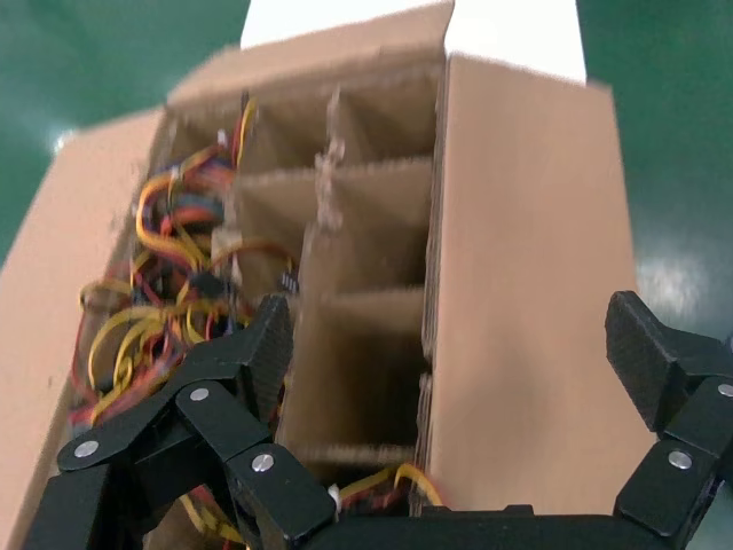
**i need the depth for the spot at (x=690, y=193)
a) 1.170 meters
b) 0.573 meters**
a) 1.170 meters

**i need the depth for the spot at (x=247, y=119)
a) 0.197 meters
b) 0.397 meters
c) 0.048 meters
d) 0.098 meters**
b) 0.397 meters

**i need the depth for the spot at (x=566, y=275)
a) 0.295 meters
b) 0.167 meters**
a) 0.295 meters

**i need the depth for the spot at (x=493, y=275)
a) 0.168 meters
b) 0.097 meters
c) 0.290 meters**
c) 0.290 meters

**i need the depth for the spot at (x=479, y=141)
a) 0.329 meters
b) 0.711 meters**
a) 0.329 meters

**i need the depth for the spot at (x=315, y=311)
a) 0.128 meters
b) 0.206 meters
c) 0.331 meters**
c) 0.331 meters

